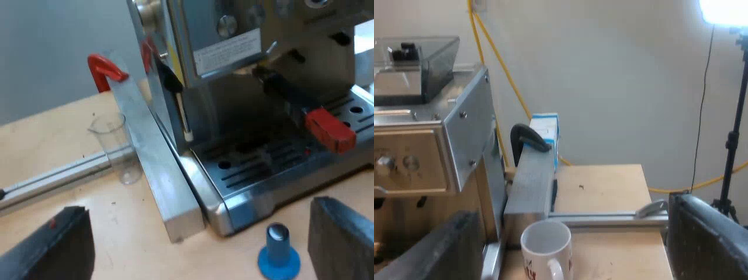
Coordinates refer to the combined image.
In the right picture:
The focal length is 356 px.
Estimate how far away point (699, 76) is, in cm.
121.0
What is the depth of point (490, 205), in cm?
60.0
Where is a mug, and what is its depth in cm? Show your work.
Position in the image: (546, 248)
Edges: (521, 251), (571, 249)
Apparent size = √((571 - 521)² + (251 - 249)²) = 50 px
Real size ≈ 7.9 cm
Distance = focal length · real size / apparent size = 356 · 7.9 / 50 = 56.2 cm
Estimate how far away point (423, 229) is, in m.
0.62
